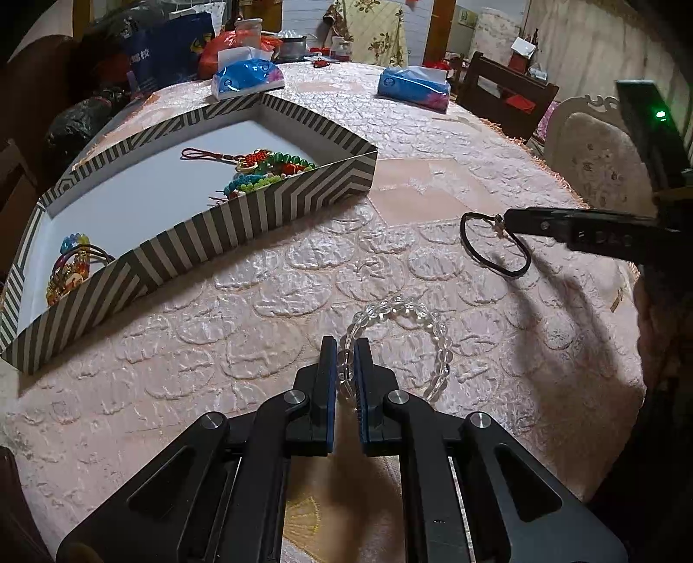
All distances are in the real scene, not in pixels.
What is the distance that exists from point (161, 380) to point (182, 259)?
72mm

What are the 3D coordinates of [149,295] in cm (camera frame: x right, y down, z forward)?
(-12.1, 0.7, 13.6)

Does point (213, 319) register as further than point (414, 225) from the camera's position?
No

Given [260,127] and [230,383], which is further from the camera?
[260,127]

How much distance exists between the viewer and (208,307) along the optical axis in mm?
136

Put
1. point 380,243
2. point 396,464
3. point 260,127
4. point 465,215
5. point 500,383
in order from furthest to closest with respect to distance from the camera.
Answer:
point 260,127 > point 465,215 > point 380,243 > point 500,383 > point 396,464

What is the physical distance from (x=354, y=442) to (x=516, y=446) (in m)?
0.073

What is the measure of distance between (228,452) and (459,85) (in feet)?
11.824

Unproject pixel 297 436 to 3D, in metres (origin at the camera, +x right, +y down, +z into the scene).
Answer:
(-0.012, 0.042, 0.064)

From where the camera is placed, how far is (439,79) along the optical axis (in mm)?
361

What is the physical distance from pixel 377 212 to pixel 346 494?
0.179 m

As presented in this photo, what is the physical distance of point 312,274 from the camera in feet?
0.504

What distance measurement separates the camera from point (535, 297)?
159 millimetres

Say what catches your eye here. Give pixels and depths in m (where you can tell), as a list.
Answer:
- clear bead bracelet (438, 329)
- black cord bracelet (498, 270)
- striped box (260, 212): 0.156 m

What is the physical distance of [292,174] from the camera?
203mm

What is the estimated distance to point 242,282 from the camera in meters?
0.148

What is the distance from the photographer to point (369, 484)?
9.2cm

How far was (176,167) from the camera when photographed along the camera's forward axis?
21.8 centimetres
